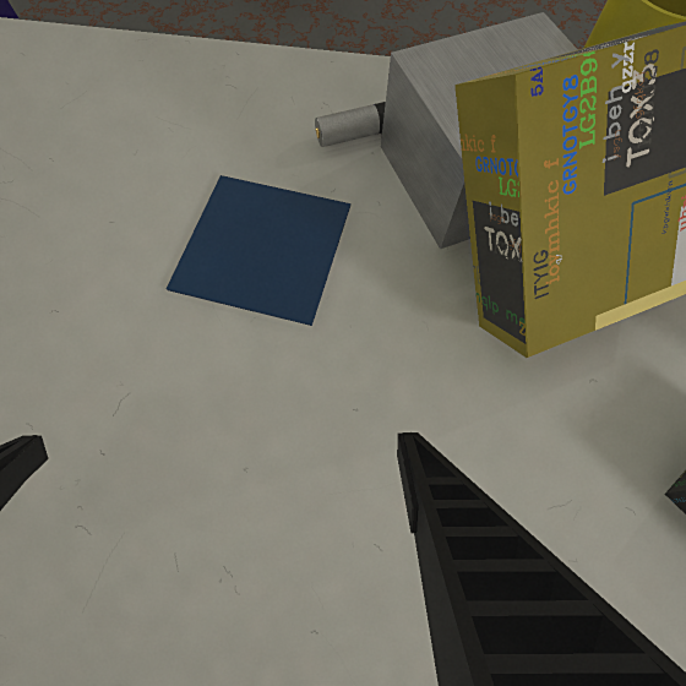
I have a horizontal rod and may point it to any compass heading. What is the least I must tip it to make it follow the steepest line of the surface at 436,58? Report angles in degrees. 0°.
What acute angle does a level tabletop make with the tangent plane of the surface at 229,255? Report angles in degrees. 0°.
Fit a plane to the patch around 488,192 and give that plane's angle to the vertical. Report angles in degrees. 0°.
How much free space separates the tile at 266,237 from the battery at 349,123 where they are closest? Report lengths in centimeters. 4.4 centimeters.
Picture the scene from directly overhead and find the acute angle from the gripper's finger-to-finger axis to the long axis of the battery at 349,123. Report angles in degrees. 18°.
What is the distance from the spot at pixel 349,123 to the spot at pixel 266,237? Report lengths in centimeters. 10.9 centimeters.
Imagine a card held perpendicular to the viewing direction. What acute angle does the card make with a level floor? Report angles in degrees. 23°.
